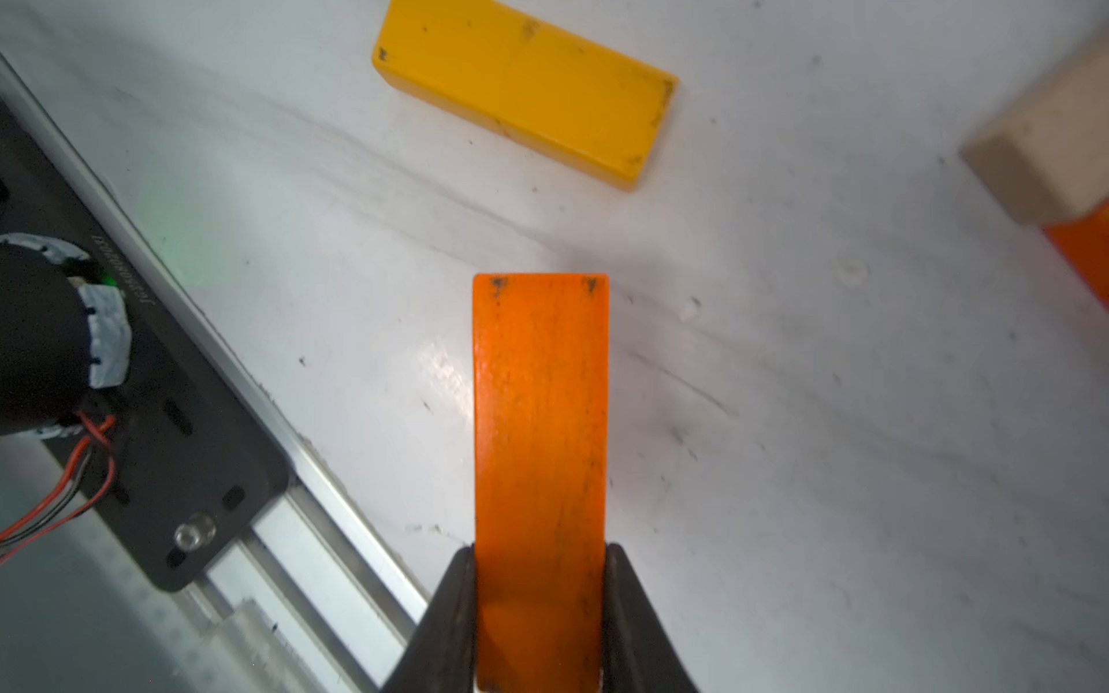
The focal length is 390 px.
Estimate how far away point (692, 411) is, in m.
0.128
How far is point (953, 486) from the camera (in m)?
0.120
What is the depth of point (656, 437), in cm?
13.0
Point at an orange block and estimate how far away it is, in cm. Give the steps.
Location: (540, 316)
Opposite edges: (475, 483), (605, 483)
Apparent size = 605 - 475 = 130 px
Actual size: about 2.7 cm
Depth = focal length * actual size / apparent size = 390 * 2.7 / 130 = 8.1 cm
